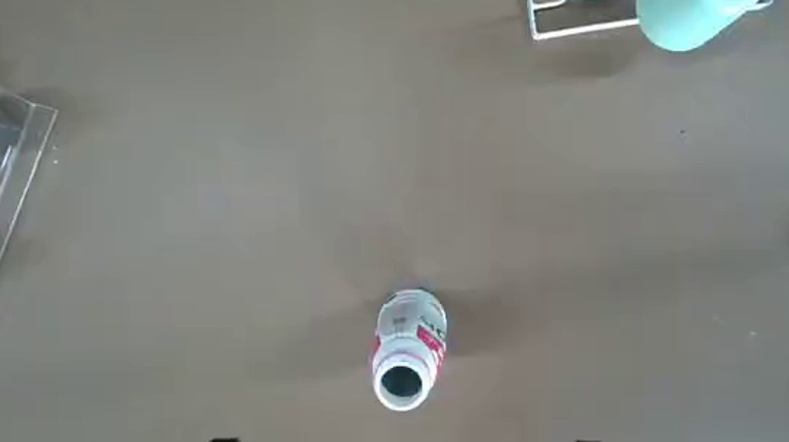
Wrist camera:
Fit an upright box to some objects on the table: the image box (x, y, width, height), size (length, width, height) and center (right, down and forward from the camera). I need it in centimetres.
- white plastic bottle: [371, 289, 76, 122], [5.6, 5.5, 18.7], [1.7, 9.7, 47.9] cm

